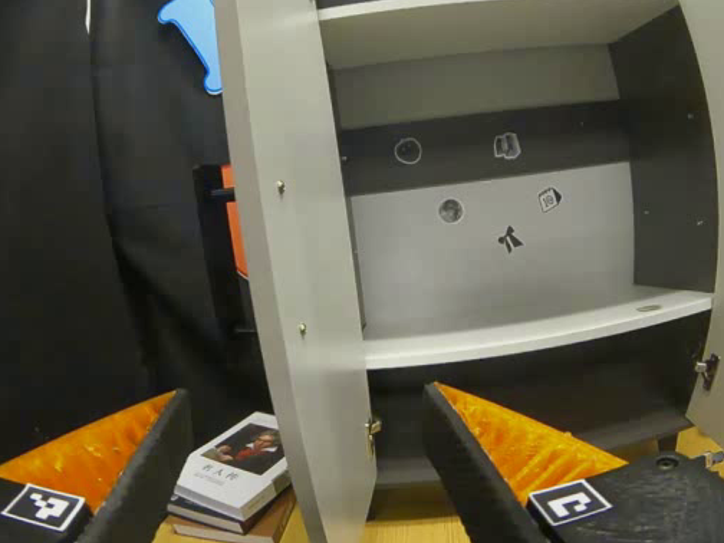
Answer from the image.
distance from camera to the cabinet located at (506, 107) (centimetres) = 70
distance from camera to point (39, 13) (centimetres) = 68
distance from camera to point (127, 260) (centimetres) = 99
